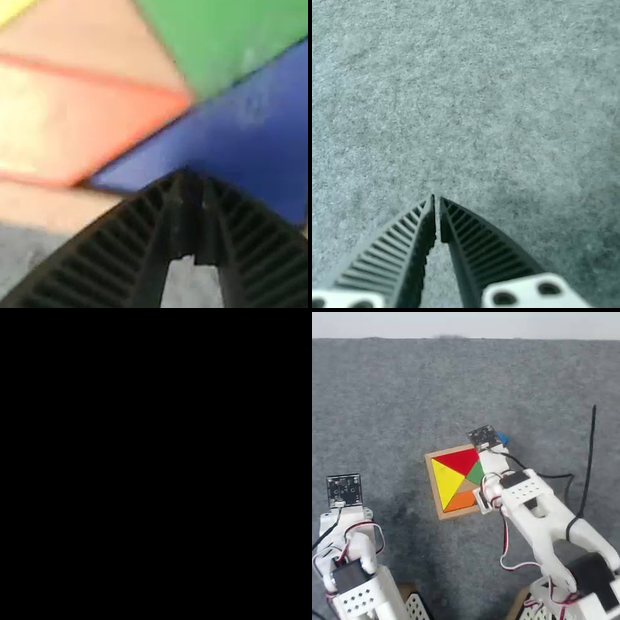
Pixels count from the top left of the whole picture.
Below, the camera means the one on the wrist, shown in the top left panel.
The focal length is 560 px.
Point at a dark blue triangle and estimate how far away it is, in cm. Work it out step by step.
Pixel: (258, 132)
Opposite edges: (220, 93), (303, 225)
Span in pixels = √((303 − 220)² + (225 − 93)²) = 156 px
True span ≈ 3.4 cm
Depth = focal length × true span ÷ span in pixels = 560 × 3.4 ÷ 156 = 12.2 cm
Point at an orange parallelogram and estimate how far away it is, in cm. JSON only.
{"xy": [16, 120], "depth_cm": 12.2}
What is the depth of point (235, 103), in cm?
11.8
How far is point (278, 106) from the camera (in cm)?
11.8
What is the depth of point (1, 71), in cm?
12.1
